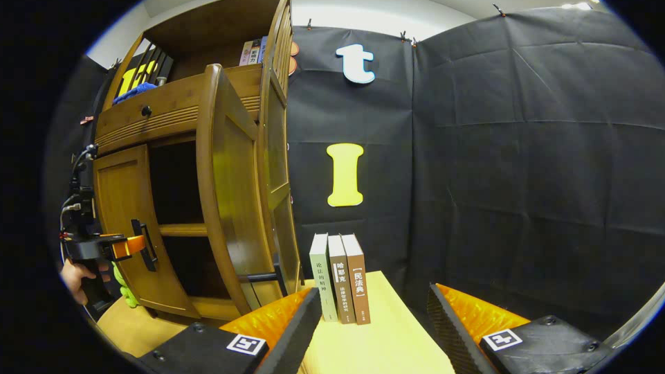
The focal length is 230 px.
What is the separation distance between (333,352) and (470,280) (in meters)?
0.557

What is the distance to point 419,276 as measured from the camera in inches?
29.14

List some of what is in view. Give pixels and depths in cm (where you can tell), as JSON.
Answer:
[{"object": "pale wooden table", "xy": [382, 357], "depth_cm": 17.2}, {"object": "blue cloth", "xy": [133, 93]}]

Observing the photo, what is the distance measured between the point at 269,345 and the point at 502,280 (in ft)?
2.107

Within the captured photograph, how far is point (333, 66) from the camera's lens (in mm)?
639

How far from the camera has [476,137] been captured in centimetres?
51.4

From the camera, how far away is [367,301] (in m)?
0.233

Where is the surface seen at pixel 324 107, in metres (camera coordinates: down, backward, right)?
(-0.281, -0.651, -0.031)

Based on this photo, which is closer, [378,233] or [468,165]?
[468,165]

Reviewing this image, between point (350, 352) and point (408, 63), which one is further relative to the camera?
point (408, 63)

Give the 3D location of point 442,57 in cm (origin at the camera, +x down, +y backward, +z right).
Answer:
(-52.4, -58.0, 35.9)

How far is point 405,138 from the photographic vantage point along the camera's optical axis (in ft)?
2.433

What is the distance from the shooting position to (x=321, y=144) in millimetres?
663

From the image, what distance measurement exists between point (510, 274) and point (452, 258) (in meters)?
0.218

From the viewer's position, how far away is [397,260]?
31.29 inches

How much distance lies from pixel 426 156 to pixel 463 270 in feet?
1.483

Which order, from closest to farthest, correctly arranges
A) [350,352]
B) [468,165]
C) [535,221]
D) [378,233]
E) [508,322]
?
[508,322], [350,352], [535,221], [468,165], [378,233]

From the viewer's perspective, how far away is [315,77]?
2.068 feet
